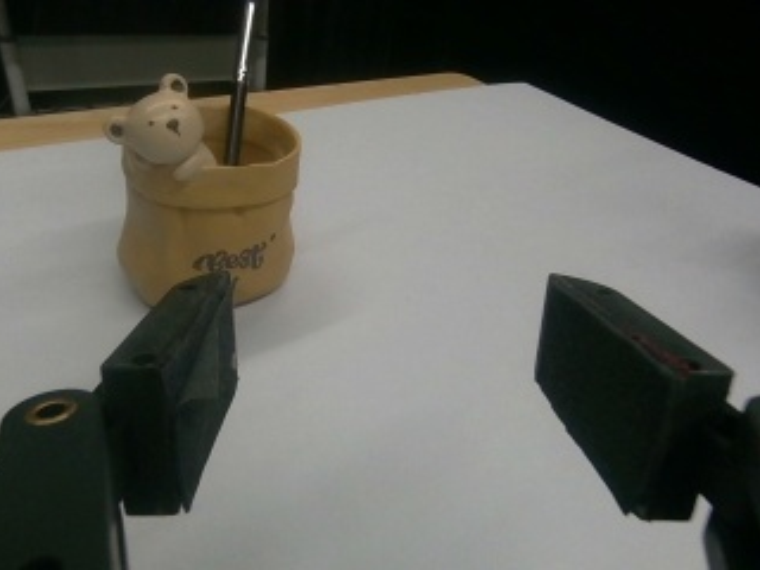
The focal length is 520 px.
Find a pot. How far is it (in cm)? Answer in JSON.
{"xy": [207, 224], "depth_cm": 21.7}
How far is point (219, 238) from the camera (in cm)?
22.3
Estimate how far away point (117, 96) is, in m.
1.78
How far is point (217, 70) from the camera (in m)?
1.69
